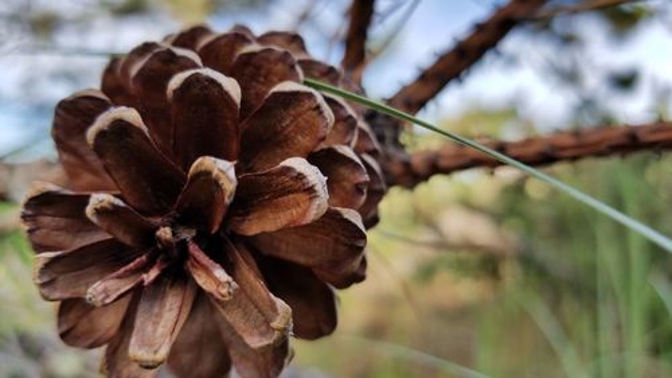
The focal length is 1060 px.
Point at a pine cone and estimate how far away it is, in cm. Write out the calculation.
Pixel: (206, 205)
Endpoints: (90, 347), (319, 62)
Size in pixels = √((319 − 90)² + (347 − 62)²) = 366 px
Physical size ≈ 6.5 cm
Distance = focal length × physical size ÷ size in pixels = 1060 × 6.5 ÷ 366 = 18.8 cm
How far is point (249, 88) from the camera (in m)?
0.196
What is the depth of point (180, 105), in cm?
18.5
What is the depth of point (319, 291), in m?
0.200
